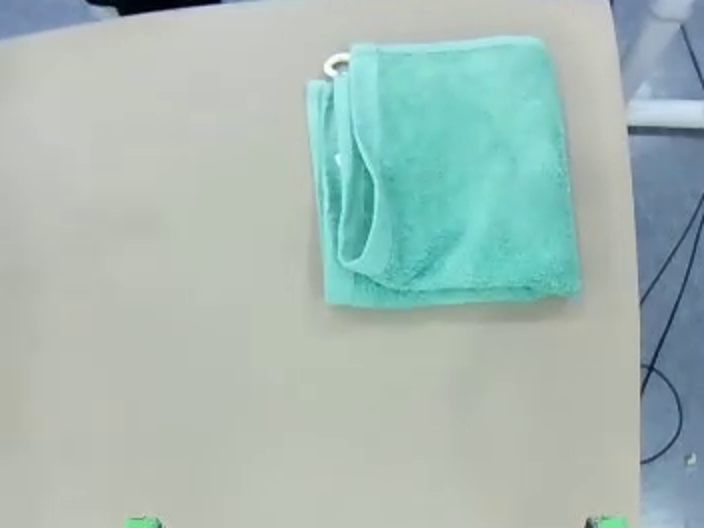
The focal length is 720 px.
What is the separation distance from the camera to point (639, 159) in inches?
55.17

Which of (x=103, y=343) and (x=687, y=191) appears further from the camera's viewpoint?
(x=687, y=191)

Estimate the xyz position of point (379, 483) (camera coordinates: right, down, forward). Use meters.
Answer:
(0.019, 0.149, 0.480)

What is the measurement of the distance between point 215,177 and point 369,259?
14.5 centimetres

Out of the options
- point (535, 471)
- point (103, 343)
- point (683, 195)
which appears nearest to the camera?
point (535, 471)

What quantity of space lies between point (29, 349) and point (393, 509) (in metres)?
0.302

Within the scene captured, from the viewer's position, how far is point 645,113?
54.62 inches

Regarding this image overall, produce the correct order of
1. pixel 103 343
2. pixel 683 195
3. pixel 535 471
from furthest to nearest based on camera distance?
pixel 683 195, pixel 103 343, pixel 535 471

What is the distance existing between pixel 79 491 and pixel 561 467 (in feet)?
1.158

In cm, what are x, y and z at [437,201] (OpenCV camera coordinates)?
(5.6, -4.2, 47.9)

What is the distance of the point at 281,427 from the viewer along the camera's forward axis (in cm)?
49.4

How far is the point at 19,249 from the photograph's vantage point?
1.768 feet

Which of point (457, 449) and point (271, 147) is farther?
point (271, 147)

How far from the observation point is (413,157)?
19.21 inches

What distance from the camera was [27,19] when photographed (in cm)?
161.0

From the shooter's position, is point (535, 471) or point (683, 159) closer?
point (535, 471)

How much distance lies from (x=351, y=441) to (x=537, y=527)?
0.143m

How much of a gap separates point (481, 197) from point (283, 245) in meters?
0.144

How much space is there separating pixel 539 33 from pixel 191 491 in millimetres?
429

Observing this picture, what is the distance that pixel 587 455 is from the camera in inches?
18.45

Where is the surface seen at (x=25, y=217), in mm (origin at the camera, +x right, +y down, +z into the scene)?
(-261, -43, 543)

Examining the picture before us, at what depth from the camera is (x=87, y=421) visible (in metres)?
0.509

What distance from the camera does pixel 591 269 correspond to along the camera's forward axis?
492mm
